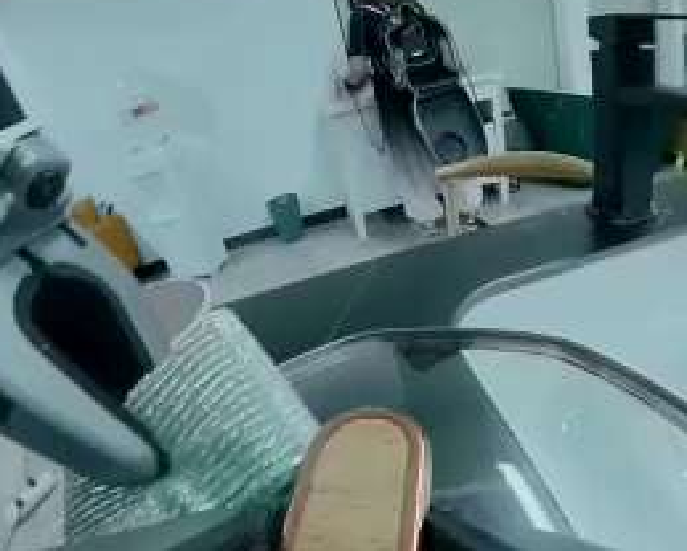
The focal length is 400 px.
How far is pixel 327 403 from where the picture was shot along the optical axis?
221 mm

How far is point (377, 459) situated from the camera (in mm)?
115

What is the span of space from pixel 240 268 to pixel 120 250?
0.928m

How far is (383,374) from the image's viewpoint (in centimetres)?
23.0

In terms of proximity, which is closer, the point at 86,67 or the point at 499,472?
the point at 499,472

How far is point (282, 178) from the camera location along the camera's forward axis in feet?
8.963

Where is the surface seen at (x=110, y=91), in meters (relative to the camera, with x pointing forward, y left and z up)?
(2.352, 1.536, 1.245)

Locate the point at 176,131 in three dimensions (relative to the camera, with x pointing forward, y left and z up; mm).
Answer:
(2513, 1107, 975)

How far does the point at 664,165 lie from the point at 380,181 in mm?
2071

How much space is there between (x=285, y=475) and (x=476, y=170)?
88.1 centimetres

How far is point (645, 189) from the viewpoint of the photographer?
30.3 centimetres

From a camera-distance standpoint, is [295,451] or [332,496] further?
[295,451]

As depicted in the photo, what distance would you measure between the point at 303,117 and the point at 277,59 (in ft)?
1.344

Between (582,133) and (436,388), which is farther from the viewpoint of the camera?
(582,133)

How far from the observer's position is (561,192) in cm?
246.0

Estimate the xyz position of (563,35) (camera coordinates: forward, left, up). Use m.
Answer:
(2.480, -1.568, 1.766)

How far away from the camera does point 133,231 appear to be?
279.1cm

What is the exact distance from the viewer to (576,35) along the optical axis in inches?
95.68

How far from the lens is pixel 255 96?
8.155 feet

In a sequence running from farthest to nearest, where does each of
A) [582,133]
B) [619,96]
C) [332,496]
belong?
[582,133], [619,96], [332,496]

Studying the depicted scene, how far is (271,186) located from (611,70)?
102.93 inches

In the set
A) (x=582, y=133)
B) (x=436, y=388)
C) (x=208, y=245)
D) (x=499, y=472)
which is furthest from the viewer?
(x=208, y=245)

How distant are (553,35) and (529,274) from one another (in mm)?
3206
